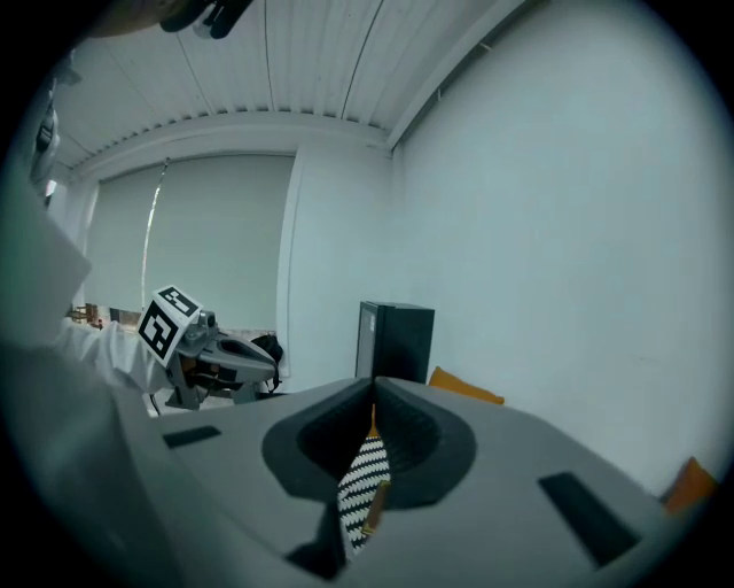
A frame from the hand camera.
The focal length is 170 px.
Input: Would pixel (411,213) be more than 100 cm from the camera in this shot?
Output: yes
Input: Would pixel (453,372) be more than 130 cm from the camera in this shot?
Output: no
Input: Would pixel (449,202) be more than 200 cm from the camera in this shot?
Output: no
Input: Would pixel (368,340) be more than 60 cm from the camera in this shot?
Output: yes
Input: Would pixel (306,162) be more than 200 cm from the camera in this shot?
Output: no
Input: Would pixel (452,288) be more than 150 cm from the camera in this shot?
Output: no
